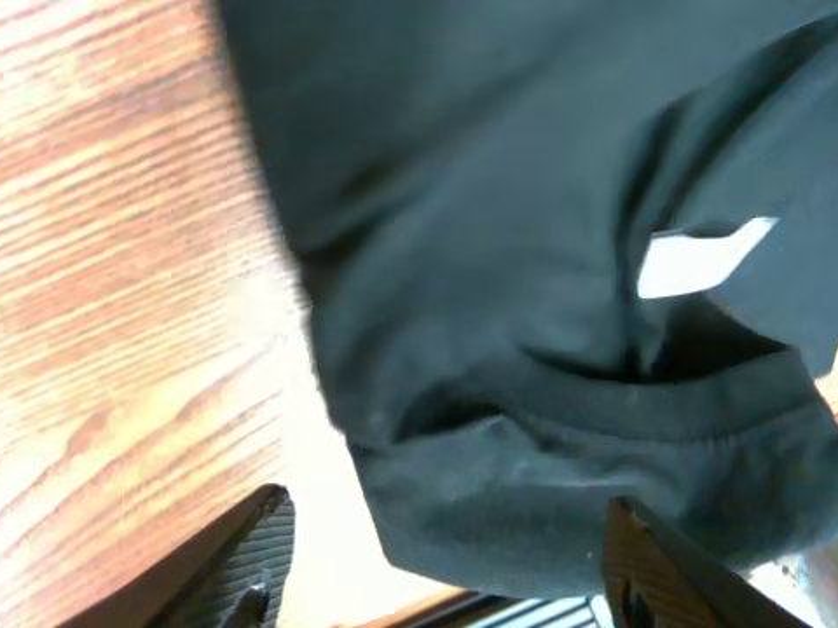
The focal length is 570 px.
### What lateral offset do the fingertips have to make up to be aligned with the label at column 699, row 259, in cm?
9.6 cm to the right.

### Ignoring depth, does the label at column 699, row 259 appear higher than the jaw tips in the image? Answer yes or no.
Yes.

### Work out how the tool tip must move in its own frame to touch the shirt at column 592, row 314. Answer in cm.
5.5 cm to the right, 2.5 cm down and 12.9 cm forward.

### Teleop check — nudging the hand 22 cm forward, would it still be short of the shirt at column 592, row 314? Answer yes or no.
No.

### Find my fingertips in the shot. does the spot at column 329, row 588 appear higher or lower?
Lower.

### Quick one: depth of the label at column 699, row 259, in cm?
21.8 cm.

